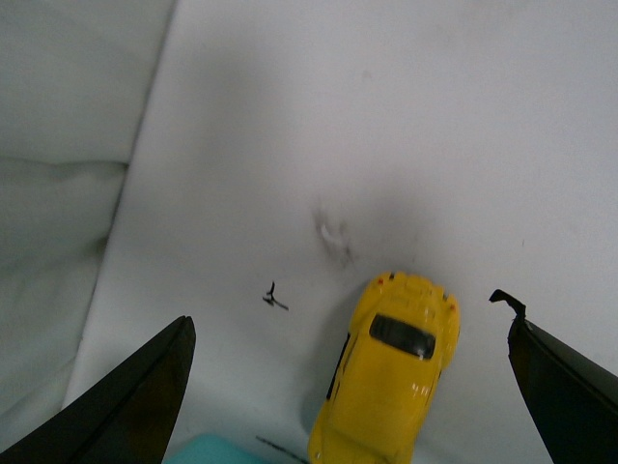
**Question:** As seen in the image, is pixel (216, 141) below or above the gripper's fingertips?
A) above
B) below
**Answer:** A

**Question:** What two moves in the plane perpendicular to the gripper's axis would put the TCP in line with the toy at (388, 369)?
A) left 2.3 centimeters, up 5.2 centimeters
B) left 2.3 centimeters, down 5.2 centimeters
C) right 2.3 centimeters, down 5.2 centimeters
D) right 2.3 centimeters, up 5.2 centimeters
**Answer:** C

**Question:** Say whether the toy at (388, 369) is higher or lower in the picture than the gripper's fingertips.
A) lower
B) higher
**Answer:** A

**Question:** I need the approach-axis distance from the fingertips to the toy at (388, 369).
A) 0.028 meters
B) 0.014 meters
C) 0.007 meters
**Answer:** A

